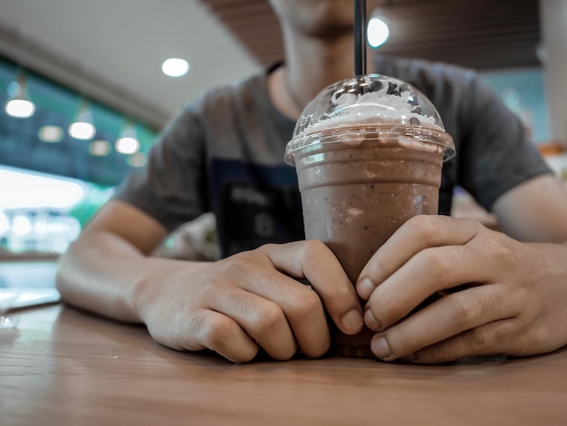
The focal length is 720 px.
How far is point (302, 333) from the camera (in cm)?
40.3
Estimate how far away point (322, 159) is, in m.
0.420
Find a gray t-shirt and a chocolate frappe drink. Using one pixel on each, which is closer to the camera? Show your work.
Gray t-shirt: pixel (267, 188), depth: about 75.6 cm
Chocolate frappe drink: pixel (367, 169), depth: about 40.8 cm
Compare the depths: 40.8 < 75.6
Closer: chocolate frappe drink
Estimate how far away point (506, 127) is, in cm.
72.1
